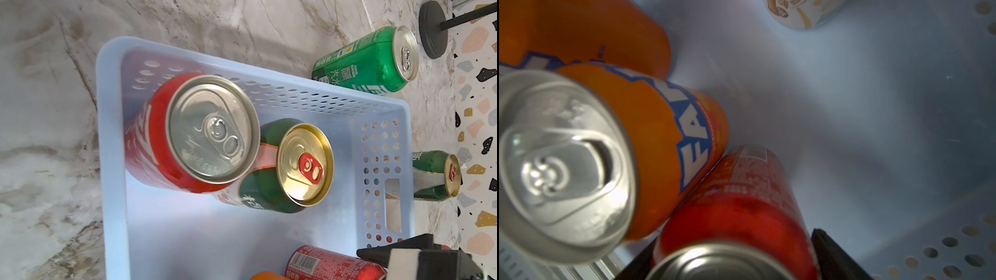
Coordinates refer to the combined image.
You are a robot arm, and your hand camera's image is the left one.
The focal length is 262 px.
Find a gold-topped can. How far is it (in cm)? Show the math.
Pixel: (433, 177)
Edge pixels: (436, 150), (438, 200)
Apparent size = sqrt((438 - 436)^2 + (200 - 150)^2) = 50 px
Real size ≈ 6.2 cm
Depth = focal length * real size / apparent size = 262 * 6.2 / 50 = 32.5 cm
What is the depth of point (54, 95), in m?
0.19
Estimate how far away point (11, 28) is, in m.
0.17
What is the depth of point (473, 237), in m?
0.70
